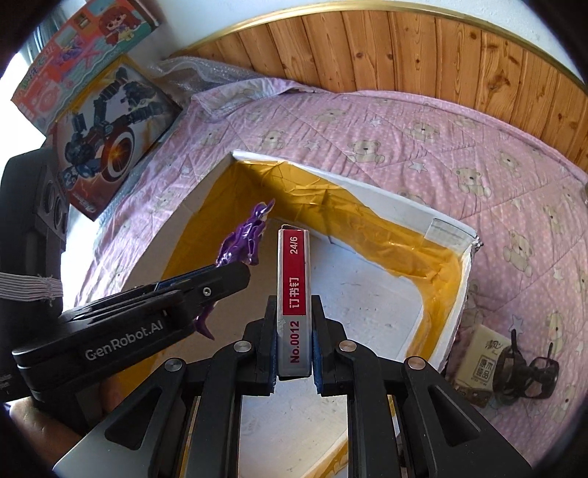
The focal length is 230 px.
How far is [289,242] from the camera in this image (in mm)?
107

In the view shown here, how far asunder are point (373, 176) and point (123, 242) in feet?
1.65

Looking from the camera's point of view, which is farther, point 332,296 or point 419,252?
point 332,296

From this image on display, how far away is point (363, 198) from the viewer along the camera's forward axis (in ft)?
0.50

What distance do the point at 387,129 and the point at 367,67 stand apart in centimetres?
17.6

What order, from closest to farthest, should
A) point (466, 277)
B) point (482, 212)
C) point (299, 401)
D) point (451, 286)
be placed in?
1. point (466, 277)
2. point (451, 286)
3. point (299, 401)
4. point (482, 212)

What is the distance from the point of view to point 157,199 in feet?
1.39

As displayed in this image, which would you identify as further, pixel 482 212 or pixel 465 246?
pixel 482 212

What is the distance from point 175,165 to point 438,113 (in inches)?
23.04

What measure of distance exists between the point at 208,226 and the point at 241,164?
0.07 m

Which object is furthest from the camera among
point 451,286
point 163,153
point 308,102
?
point 163,153

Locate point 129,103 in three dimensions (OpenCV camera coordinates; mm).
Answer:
(-481, -417, 445)

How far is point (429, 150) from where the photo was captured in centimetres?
29.5

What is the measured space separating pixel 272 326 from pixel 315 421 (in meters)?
0.17

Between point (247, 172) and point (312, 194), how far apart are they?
79 mm

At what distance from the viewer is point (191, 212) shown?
0.20 metres

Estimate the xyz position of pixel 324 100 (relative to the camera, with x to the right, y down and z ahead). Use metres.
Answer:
(0.075, -0.321, 0.433)

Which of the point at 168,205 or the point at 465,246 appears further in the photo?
the point at 168,205

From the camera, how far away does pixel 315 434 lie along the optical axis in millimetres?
167

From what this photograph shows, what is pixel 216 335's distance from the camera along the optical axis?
0.806 feet

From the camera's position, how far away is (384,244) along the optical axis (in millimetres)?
187

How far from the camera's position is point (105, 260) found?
39.1 cm

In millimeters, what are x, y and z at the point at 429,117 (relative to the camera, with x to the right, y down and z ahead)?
(269, -245, 328)
